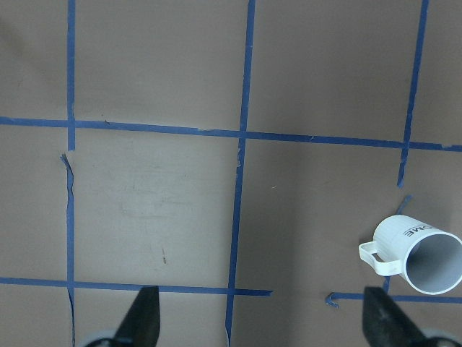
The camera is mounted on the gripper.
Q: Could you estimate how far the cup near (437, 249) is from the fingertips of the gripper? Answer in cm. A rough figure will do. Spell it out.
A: forty centimetres
